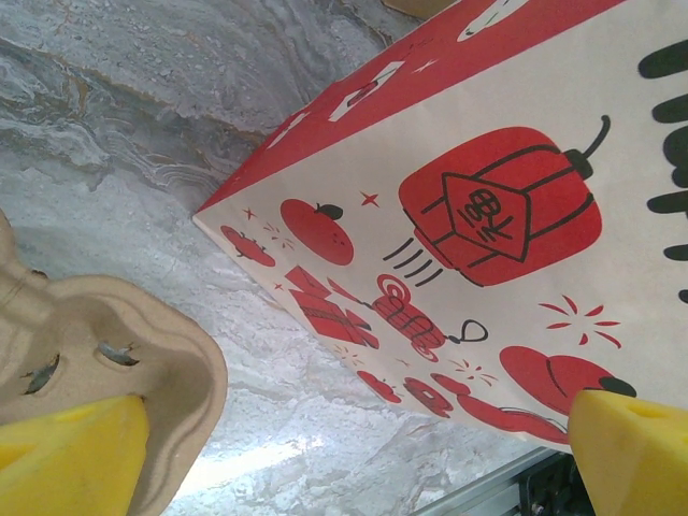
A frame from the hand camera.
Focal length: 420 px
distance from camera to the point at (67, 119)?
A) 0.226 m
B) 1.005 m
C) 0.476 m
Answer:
A)
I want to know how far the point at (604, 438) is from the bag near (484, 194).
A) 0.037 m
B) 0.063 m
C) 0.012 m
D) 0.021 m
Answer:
B)
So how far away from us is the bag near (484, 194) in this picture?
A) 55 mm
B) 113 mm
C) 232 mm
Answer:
B)
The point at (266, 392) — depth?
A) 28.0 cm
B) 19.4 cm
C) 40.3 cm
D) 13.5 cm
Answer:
A)
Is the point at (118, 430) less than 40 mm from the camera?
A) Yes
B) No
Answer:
B)
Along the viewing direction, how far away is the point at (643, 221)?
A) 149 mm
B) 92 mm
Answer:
B)
